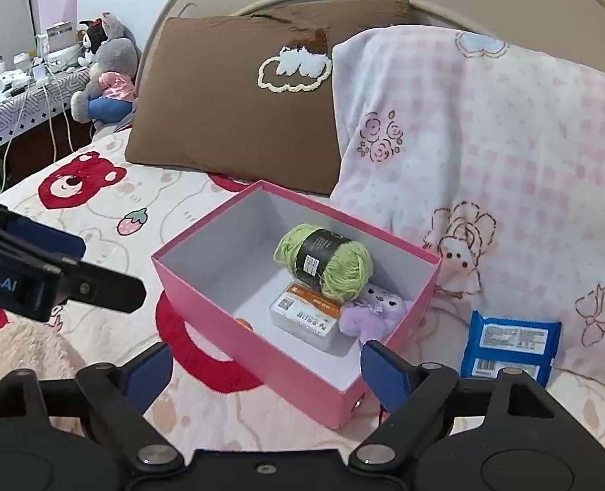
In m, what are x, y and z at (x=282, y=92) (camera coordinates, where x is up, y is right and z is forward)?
(0.266, -0.030, 0.603)

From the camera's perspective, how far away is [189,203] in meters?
0.693

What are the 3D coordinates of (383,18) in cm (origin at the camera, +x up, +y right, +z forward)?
(35.4, 13.4, 49.1)

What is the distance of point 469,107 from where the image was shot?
0.419 meters

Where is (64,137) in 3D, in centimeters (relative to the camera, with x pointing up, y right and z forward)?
(43.7, -91.2, 118.1)

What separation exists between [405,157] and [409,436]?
45.1 centimetres

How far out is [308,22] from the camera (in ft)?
1.857

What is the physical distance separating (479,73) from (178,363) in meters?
0.535

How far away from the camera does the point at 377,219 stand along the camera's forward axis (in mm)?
481

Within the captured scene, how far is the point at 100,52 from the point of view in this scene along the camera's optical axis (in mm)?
1100

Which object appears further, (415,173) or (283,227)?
(283,227)

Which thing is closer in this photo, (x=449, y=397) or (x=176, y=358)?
(x=449, y=397)

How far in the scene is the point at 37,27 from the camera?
72.45 inches

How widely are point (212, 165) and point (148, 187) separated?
153 millimetres

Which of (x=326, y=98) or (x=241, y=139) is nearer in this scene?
(x=326, y=98)

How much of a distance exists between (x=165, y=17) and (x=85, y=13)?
2.968ft

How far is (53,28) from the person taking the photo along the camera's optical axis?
1.138 m

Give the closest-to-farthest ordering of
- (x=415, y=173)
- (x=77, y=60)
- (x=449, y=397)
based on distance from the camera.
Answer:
(x=449, y=397) → (x=415, y=173) → (x=77, y=60)

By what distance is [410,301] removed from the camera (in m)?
0.467

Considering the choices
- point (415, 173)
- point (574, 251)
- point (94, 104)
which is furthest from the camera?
point (94, 104)

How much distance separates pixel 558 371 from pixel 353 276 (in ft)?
1.023

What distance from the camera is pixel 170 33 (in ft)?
2.536

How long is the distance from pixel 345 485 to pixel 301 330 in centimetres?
40.4
